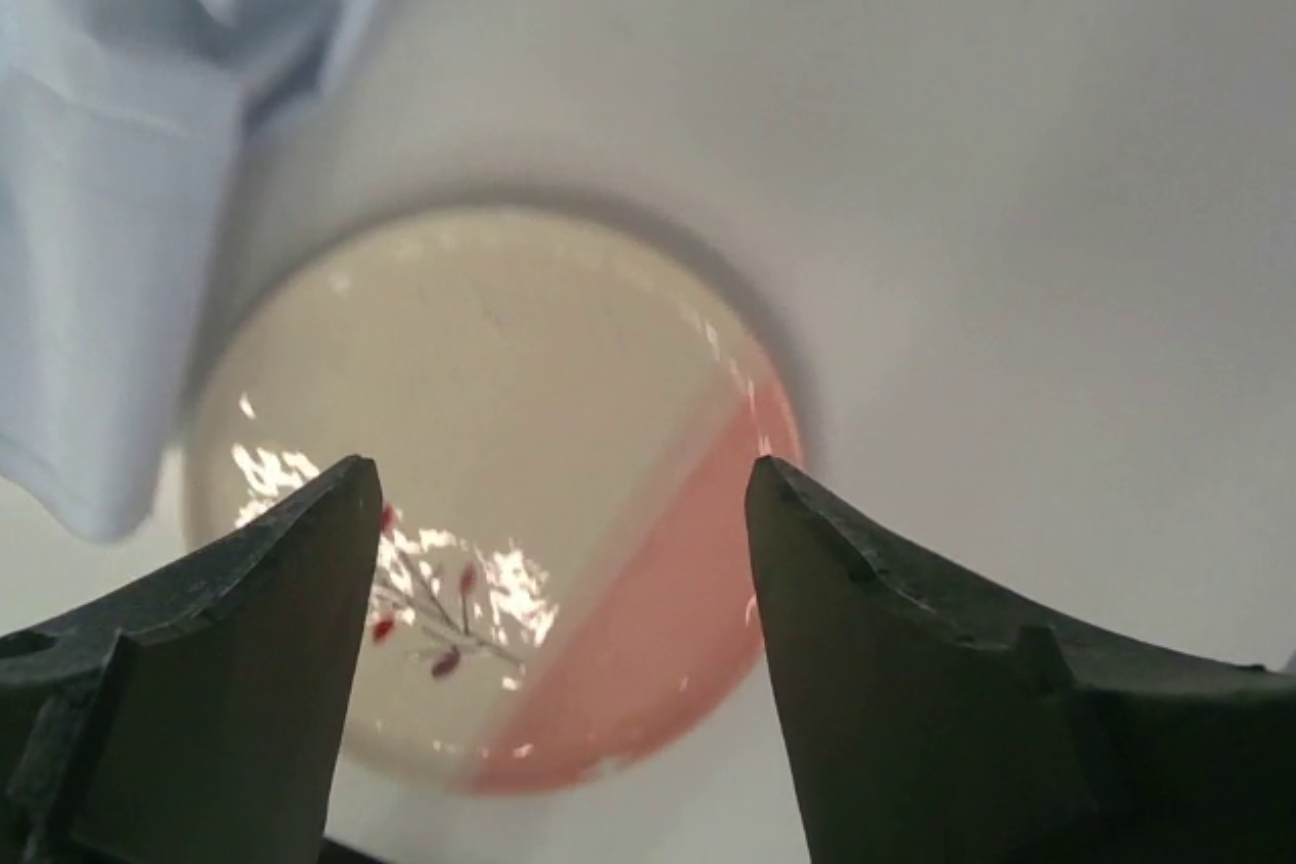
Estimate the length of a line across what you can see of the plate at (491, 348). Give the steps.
True size ≈ 21.4 cm
Opposite edges: (332, 252), (687, 728)
Apparent size = sqrt((687 - 332)^2 + (728 - 252)^2) = 594 px
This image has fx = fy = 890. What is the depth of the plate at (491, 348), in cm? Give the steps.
Depth = focal length * true size / apparent size = 890 * 21.4 / 594 = 32.1 cm
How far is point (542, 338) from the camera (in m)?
0.30
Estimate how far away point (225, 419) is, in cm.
29.5
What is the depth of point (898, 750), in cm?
8.3
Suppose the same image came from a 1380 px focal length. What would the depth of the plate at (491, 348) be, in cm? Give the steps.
Depth = focal length * true size / apparent size = 1380 * 21.4 / 594 = 49.7 cm
